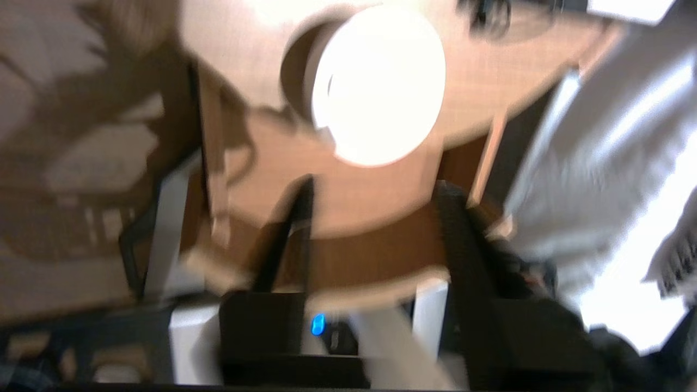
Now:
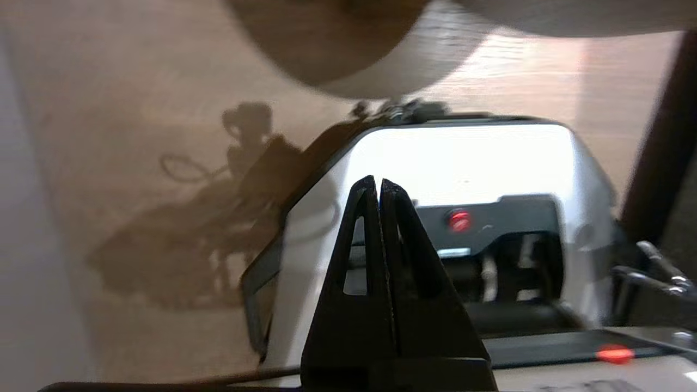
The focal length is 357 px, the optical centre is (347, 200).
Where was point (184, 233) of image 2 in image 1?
[54, 191]
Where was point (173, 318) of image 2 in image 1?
[44, 269]
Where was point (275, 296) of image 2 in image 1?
[150, 248]
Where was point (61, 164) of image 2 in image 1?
out of view
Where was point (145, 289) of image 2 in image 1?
[9, 243]
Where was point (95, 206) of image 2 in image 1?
out of view
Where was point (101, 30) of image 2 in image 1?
out of view
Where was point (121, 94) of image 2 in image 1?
out of view
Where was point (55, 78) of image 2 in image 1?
out of view
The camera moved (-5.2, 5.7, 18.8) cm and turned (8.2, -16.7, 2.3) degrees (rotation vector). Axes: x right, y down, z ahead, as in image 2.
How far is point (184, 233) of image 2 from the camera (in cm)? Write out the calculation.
Match in image 1: (54, 191)
Lens distortion: small
Without the rotation = (54, 191) rotated by (-8.2, 16.7, -2.3) degrees = (197, 248)
Disparity in y = 248 − 233 = 15 px
Pixels from centre = 248 − 200 = 48 px
Depth = (focal length × move down − pixels from centre × move ahead) ÷ disparity = (357 × 5.7 − 48 × 18.8) ÷ 15 = (2034.9 − 902.4) ÷ 15 = 1132.5 ÷ 15 = 75.5 cm
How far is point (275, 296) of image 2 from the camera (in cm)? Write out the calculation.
Match in image 1: (150, 248)
Lens distortion: small
Without the rotation = (150, 248) rotated by (-8.2, 16.7, -2.3) degrees = (269, 299)
Disparity in x = 269 − 275 = -6 px, too small to triangulate
Depth ≈ 52.9 cm
